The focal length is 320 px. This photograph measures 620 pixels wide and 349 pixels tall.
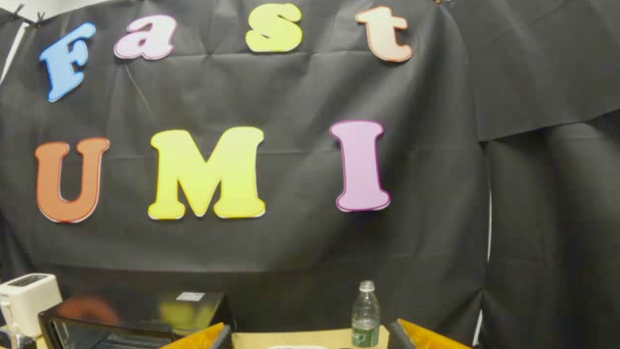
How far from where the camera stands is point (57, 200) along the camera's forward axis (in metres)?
0.765

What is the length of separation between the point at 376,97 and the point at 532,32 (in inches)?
23.22

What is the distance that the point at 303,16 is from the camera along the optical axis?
3.450ft

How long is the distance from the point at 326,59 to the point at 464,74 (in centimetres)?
51.9

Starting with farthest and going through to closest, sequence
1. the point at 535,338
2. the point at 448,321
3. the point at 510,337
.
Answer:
the point at 448,321
the point at 510,337
the point at 535,338

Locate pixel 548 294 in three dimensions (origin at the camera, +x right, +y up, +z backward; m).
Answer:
(0.639, -0.335, -0.588)

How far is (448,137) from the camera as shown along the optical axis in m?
0.978

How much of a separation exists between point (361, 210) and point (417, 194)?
198 millimetres

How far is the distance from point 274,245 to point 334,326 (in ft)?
1.096

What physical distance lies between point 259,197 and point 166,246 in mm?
324

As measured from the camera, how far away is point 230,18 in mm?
1014

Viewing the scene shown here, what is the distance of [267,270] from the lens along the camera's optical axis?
0.852 m

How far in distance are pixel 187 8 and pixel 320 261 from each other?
1.161 meters

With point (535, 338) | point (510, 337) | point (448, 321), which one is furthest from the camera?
point (448, 321)

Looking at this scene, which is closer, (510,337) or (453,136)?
(510,337)

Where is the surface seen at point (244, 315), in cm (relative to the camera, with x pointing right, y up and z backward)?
(-18.9, -45.3, -80.1)

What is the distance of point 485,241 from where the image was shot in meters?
0.902

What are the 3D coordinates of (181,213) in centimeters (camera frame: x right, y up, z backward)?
(-37.8, -12.3, -86.3)

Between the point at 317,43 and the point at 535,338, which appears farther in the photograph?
the point at 317,43

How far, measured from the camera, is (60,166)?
79.4cm

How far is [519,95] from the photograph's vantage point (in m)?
0.769

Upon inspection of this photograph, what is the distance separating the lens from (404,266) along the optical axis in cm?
89.5
